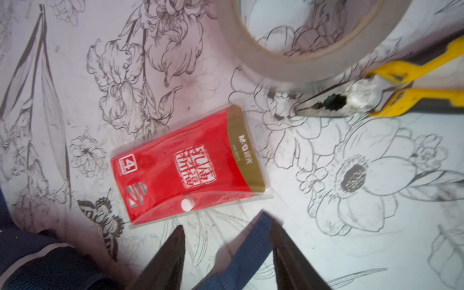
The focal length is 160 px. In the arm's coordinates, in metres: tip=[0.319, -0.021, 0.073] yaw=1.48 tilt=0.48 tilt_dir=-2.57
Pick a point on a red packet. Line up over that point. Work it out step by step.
Red packet: at (195, 169)
Where the gripper would land: (245, 193)
Error right in the image ≈ -0.049 m
Error up in the image ≈ 0.018 m
Image right, in the arm's axes = (cos(yaw), sin(yaw)) = (cos(1.48), sin(1.48)) = (0.091, 0.996)
Image up, in the arm's axes = (-sin(yaw), cos(yaw)) = (-0.996, 0.091)
Move = error right · image right + error up · image up = -0.049 · (0.091, 0.996) + 0.018 · (-0.996, 0.091) = (-0.022, -0.047) m
New position = tip + move = (0.319, -0.021) + (-0.022, -0.047) = (0.297, -0.068) m
Length of the move = √((-0.022)² + (-0.047)²) = 0.052 m
Already lined up (within 0.02 m)? 0.052 ≥ 0.02, so no
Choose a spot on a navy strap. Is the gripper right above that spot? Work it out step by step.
Navy strap: at (255, 249)
Where the gripper would land: (245, 193)
Error right in the image ≈ 0.010 m
Error up in the image ≈ -0.051 m
Image right, in the arm's axes = (cos(yaw), sin(yaw)) = (cos(1.48), sin(1.48)) = (0.091, 0.996)
Image up, in the arm's axes = (-sin(yaw), cos(yaw)) = (-0.996, 0.091)
Move = error right · image right + error up · image up = 0.010 · (0.091, 0.996) + (-0.051) · (-0.996, 0.091) = (0.052, 0.005) m
New position = tip + move = (0.319, -0.021) + (0.052, 0.005) = (0.371, -0.016) m
Length of the move = √(0.052² + 0.005²) = 0.052 m
Lined up (within 0.02 m)? 0.052 ≥ 0.02, so no
